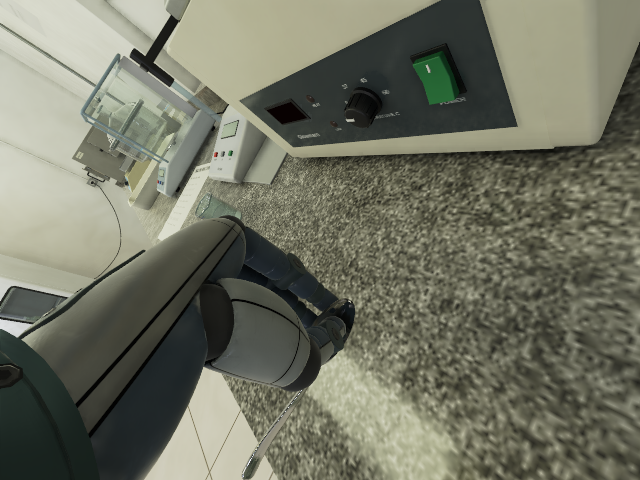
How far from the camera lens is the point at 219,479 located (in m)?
1.536

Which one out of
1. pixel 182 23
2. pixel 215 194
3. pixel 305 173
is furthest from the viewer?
pixel 215 194

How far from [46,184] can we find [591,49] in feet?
13.943

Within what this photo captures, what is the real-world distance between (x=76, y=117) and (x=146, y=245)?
1.614m

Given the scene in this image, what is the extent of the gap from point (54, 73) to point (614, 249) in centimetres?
379.4

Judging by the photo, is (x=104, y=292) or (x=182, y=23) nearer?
(x=104, y=292)

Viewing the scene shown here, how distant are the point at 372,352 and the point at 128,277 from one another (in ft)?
0.695

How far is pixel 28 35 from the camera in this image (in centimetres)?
177.0

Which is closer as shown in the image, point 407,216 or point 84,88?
point 407,216

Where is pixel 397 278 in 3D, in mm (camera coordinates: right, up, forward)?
(71, -36, 249)

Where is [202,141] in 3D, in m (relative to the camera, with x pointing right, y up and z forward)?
(-0.452, 0.379, 1.039)

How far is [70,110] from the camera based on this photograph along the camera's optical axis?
2.950m

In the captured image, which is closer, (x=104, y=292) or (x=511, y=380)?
(x=104, y=292)

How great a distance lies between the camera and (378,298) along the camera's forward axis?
0.834ft

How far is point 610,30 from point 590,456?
0.701ft

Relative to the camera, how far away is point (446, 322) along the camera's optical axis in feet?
0.675

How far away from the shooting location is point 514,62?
15.1 cm

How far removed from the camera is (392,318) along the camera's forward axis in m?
0.237

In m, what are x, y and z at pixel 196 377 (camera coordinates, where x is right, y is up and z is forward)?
(-0.030, -0.033, 0.065)

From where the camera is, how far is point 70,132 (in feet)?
9.799

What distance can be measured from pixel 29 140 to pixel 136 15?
9.343 ft

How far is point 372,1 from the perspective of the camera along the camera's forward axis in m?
0.157

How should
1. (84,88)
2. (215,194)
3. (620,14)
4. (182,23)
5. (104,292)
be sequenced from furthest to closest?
1. (84,88)
2. (215,194)
3. (182,23)
4. (620,14)
5. (104,292)
